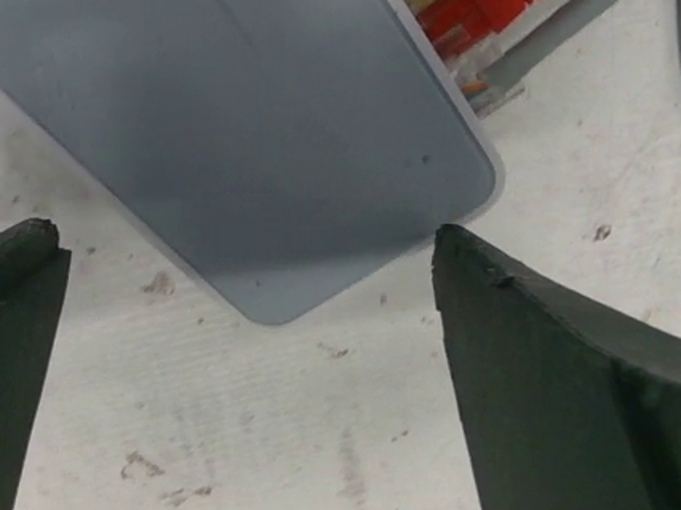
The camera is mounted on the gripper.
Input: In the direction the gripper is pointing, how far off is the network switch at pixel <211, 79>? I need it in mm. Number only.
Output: 12
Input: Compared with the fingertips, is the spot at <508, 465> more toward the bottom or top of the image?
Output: bottom
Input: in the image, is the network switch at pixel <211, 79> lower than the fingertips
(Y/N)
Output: N
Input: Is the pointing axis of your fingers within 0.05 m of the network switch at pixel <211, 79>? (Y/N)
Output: Y
